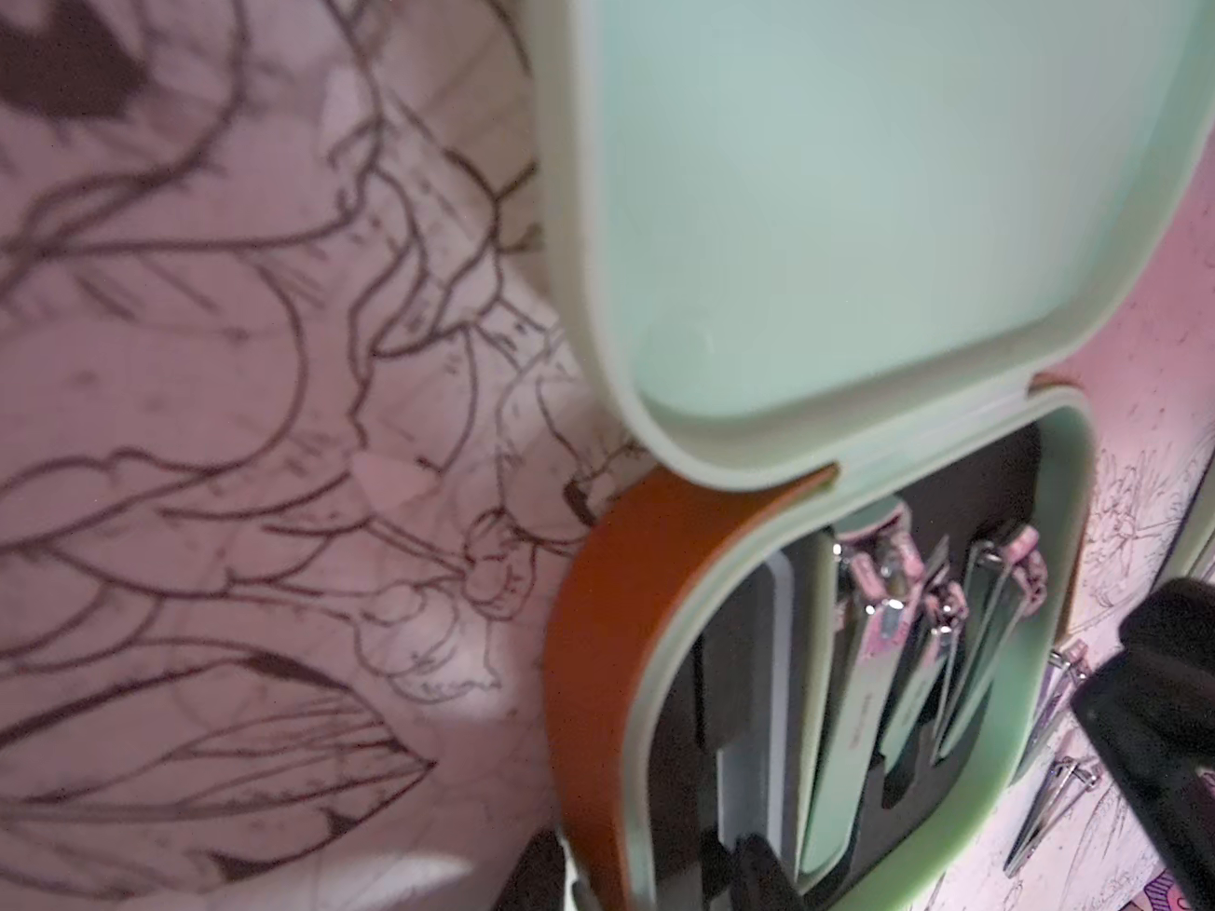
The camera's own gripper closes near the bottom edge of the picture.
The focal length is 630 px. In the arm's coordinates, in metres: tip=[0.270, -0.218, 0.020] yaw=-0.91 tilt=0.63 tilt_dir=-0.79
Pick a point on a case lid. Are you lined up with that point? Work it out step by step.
Case lid: pixel (865, 173)
Spot straight below the gripper: (651, 869)
Gap right in the picture ≈ 0.016 m
Gap up in the picture ≈ 0.089 m
Picture right, in the arm's axes = (cos(yaw), sin(yaw)) = (cos(-0.91), sin(-0.91)) = (0.614, -0.790)
Picture up, in the arm's axes = (-sin(yaw), cos(yaw)) = (0.790, 0.614)
Move = gap right × picture right + gap up × picture up = 0.016 × (0.614, -0.790) + 0.089 × (0.790, 0.614) = (0.080, 0.042) m
Goal = tip + move = (0.270, -0.218) + (0.080, 0.042) = (0.350, -0.176) m
Length of the move = √(0.080² + 0.042²) = 0.090 m
Lined up (within 0.02 m)? 0.090 ≥ 0.02, so no
